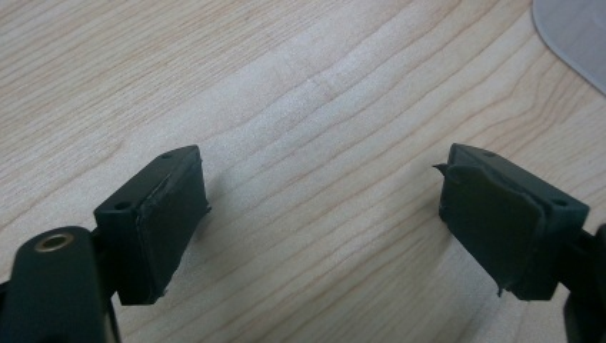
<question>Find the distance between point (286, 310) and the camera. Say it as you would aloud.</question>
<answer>four inches</answer>
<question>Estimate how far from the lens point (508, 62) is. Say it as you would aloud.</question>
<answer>five inches</answer>
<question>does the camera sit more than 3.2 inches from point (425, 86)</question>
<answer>yes</answer>
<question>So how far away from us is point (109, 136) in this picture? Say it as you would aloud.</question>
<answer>four inches</answer>
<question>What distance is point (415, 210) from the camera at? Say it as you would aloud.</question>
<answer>four inches</answer>
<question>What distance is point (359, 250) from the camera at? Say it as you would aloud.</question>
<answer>four inches</answer>
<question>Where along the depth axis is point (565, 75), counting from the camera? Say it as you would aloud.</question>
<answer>five inches</answer>
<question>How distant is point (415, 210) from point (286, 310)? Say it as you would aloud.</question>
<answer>two inches</answer>
